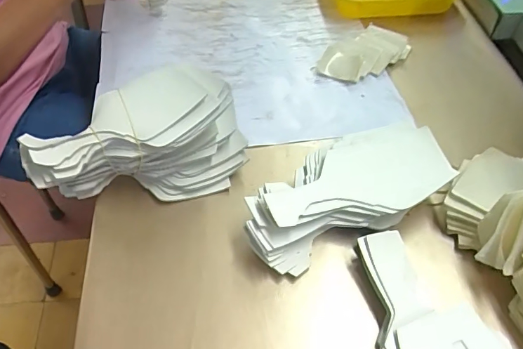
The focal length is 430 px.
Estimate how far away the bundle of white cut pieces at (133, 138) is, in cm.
44.5
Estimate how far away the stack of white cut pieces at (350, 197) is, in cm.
41.9
